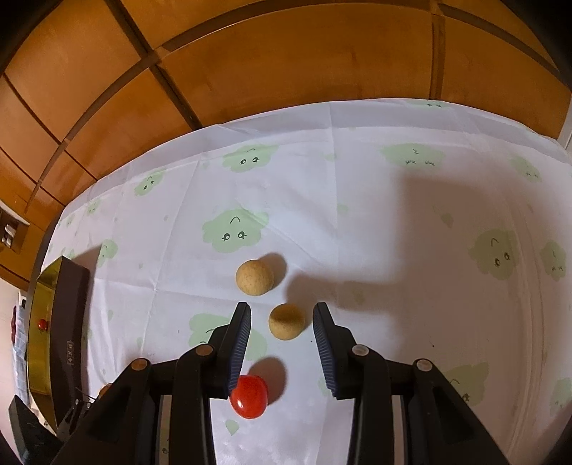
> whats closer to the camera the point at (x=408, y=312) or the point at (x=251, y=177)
The point at (x=408, y=312).
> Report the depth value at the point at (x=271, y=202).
19.4 cm.
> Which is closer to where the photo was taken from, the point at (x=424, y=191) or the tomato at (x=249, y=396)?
The tomato at (x=249, y=396).
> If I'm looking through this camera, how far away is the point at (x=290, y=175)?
20.1 cm.
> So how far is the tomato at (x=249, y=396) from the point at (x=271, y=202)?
15.6 cm.
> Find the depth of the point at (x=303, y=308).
14.9 cm.
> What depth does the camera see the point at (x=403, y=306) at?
12.9 cm.
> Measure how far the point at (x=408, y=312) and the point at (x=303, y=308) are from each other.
7.3 cm.
